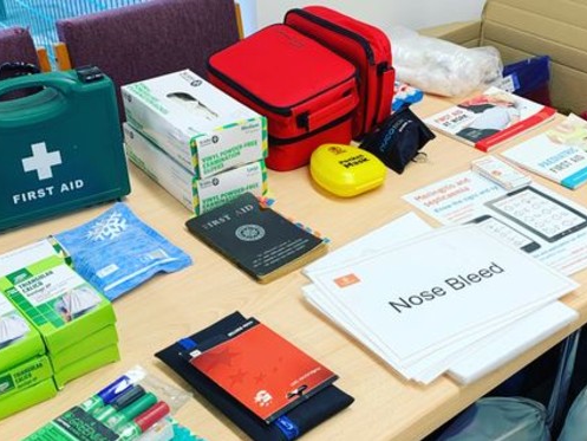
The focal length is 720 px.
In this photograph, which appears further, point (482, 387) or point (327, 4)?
point (327, 4)

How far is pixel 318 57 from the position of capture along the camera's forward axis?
1.33m

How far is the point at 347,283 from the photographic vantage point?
3.26 feet

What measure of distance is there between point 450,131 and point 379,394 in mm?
701

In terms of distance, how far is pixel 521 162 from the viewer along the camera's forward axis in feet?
4.27

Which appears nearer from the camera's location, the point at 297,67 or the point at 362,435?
the point at 362,435

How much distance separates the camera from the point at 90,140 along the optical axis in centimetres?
113

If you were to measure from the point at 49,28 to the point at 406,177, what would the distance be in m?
1.25

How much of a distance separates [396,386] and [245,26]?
4.61 ft

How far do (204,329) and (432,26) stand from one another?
168 centimetres

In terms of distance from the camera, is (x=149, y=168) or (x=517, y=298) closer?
(x=517, y=298)

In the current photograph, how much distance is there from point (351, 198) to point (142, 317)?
0.42 metres

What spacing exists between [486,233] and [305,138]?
1.20ft

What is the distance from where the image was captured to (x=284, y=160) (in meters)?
1.29

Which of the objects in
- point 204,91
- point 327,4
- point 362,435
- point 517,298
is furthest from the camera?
point 327,4

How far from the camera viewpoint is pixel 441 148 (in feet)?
4.48

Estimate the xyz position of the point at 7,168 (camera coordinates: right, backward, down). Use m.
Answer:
(-0.42, -1.08, -0.08)

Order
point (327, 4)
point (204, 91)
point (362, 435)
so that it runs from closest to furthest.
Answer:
point (362, 435) → point (204, 91) → point (327, 4)

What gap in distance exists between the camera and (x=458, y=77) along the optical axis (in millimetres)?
1551

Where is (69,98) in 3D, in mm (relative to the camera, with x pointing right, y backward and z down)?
(-334, -1086, -181)

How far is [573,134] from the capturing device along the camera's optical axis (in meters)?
1.38

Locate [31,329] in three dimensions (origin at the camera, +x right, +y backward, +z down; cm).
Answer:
(-29, -82, 12)

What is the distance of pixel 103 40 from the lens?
157 cm
